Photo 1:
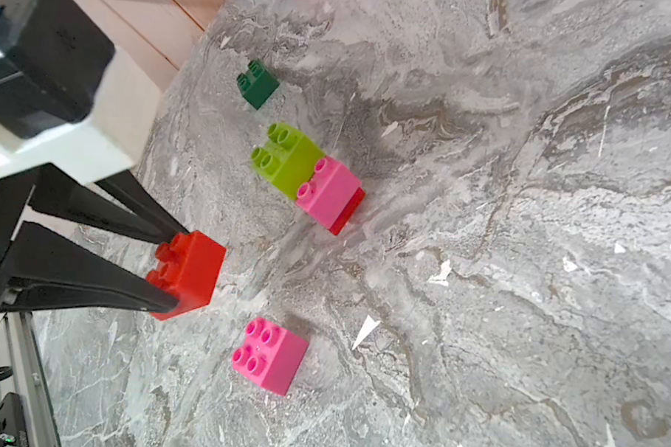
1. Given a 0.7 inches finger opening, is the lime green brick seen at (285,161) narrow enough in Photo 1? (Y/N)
N
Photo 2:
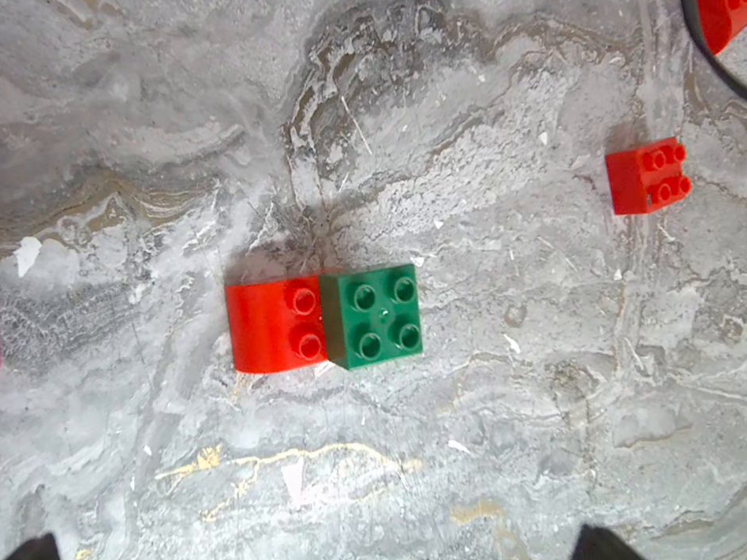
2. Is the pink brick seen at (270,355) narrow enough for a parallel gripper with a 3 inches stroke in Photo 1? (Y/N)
Y
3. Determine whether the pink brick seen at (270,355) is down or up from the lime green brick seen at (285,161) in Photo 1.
down
